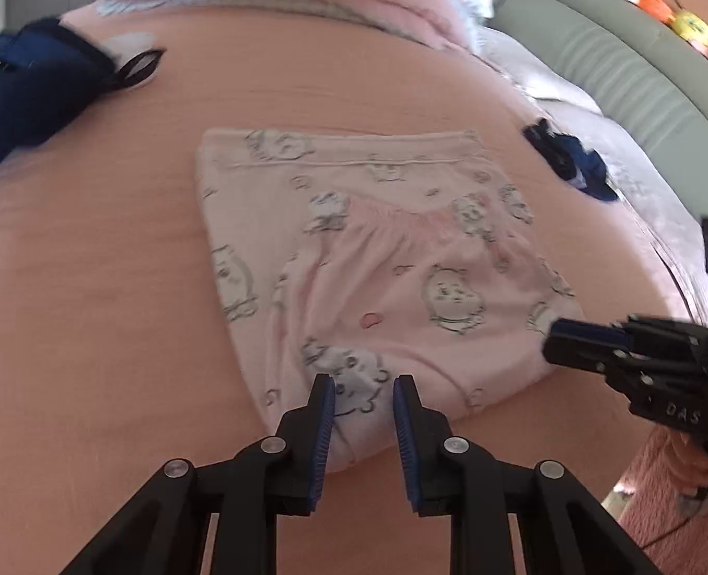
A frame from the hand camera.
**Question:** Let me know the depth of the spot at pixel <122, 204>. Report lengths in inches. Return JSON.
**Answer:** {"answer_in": 6.2}

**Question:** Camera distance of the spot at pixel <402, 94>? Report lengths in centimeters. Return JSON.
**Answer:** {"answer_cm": 33.0}

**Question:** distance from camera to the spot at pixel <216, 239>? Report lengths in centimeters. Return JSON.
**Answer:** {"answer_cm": 16.0}

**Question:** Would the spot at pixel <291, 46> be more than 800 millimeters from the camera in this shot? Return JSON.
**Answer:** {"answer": false}

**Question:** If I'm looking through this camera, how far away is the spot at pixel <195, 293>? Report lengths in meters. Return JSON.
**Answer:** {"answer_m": 0.148}

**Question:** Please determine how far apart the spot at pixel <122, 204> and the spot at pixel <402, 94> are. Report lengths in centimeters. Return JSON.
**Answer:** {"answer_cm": 31.5}

